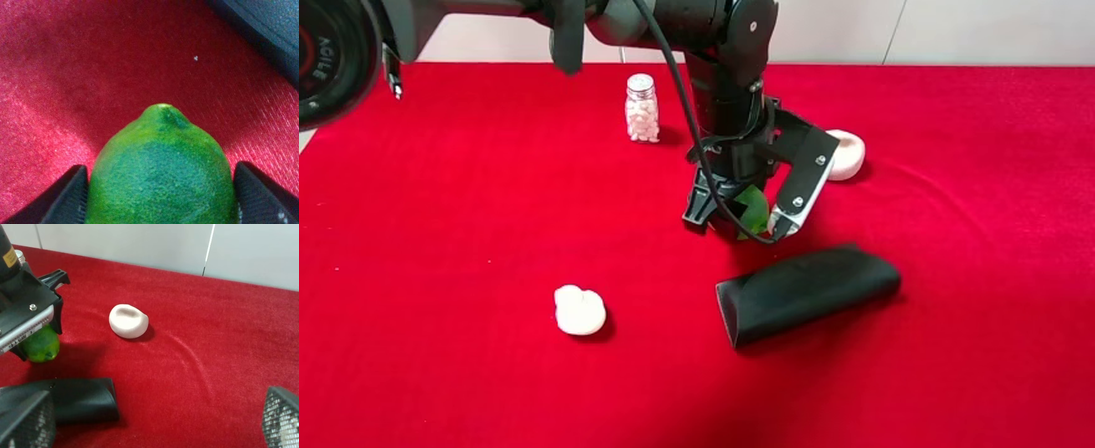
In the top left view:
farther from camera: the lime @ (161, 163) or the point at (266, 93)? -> the point at (266, 93)
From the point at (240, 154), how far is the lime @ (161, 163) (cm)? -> 5.9 centimeters
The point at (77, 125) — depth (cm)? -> 14.6 centimeters
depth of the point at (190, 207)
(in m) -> 0.091 meters
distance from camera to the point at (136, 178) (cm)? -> 9.3 centimeters
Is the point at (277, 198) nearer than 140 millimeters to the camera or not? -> yes
